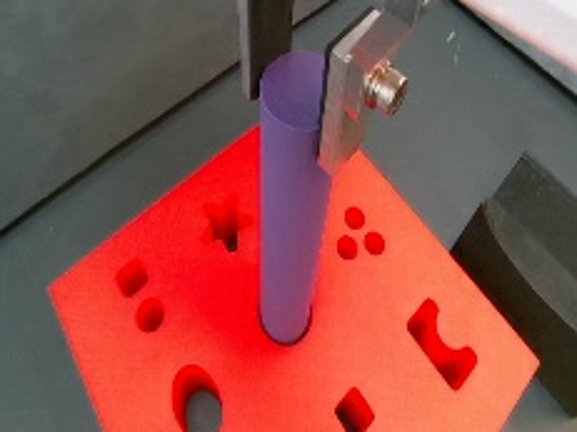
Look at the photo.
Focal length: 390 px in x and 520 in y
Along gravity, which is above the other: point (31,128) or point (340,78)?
point (340,78)

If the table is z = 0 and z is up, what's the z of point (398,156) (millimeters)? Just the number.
0

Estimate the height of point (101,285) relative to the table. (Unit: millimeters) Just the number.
49

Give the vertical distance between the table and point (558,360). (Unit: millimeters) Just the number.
28

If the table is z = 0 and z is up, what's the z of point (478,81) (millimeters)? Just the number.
0

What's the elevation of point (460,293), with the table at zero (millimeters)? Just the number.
49

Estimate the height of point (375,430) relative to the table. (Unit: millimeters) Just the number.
50

